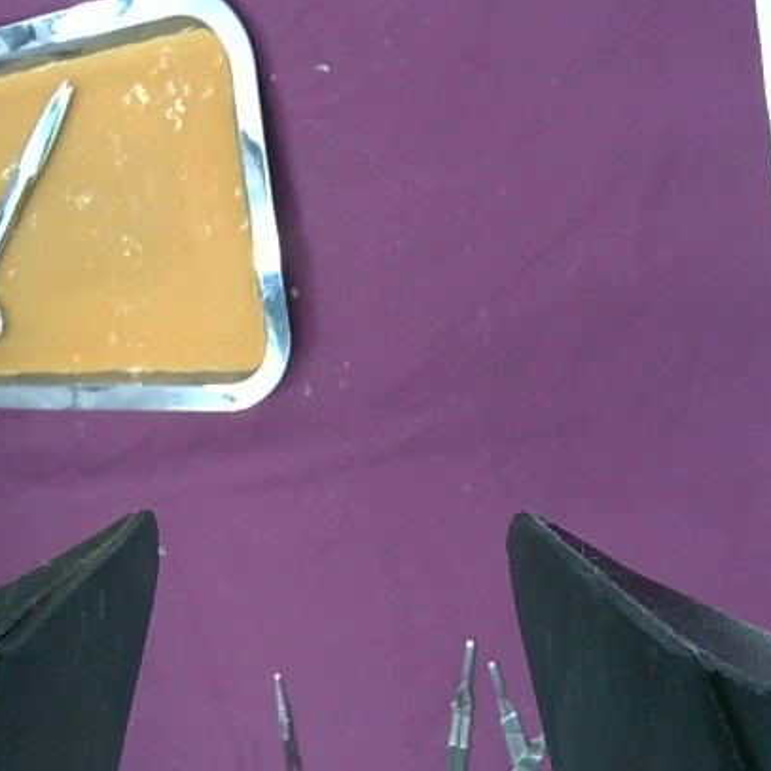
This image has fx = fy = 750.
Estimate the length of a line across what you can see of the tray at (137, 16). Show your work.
Actual span: about 18.8 cm
Opposite edges: (43, 16), (94, 407)
Span in pixels = sqrt((94 - 43)^2 + (407 - 16)^2) = 394 px
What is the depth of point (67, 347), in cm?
40.7
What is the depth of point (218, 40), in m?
0.317
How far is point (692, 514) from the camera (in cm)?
31.0
